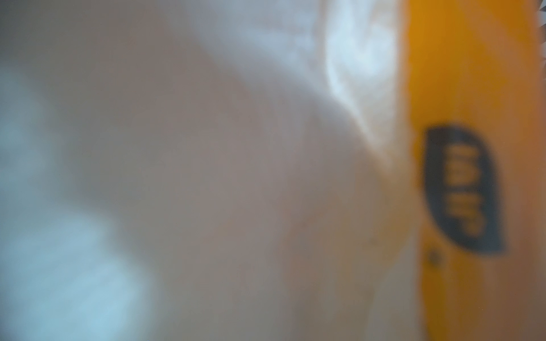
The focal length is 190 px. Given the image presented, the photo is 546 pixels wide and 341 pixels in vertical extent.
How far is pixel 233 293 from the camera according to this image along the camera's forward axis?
109mm

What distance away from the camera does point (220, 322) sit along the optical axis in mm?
82

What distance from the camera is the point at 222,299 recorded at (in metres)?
0.081

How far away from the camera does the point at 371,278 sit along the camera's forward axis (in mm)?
121

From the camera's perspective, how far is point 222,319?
0.271 feet
